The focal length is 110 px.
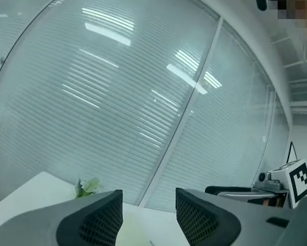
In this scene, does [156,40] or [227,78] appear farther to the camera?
[227,78]

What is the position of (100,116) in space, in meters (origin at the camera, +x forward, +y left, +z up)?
(0.472, 0.241, 0.032)

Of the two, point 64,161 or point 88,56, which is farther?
point 88,56

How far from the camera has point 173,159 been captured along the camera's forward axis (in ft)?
1.864

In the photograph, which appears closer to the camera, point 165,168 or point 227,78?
point 165,168

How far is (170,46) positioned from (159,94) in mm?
314

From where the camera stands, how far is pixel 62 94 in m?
0.414

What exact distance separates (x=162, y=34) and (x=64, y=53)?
1.786ft

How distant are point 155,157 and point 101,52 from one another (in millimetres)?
598

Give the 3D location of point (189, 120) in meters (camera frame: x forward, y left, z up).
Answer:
(0.607, -0.202, 0.016)

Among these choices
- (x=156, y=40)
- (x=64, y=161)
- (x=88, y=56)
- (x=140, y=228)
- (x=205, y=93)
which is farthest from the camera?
(x=205, y=93)

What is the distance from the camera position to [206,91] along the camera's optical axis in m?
0.649

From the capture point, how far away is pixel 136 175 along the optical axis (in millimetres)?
518

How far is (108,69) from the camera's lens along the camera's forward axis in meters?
0.485

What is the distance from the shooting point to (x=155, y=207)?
20.47 inches

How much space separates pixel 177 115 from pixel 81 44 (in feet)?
2.022

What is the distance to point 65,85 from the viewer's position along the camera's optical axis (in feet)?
1.369

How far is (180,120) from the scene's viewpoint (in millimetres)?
593

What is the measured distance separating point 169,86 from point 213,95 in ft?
1.012

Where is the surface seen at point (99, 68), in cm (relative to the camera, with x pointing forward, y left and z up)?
(47.0, 25.0, 26.2)

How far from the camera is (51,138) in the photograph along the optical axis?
1.289 feet

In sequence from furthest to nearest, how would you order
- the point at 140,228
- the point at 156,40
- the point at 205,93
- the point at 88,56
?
the point at 205,93, the point at 156,40, the point at 88,56, the point at 140,228

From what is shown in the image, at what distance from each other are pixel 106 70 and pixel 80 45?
0.664 ft
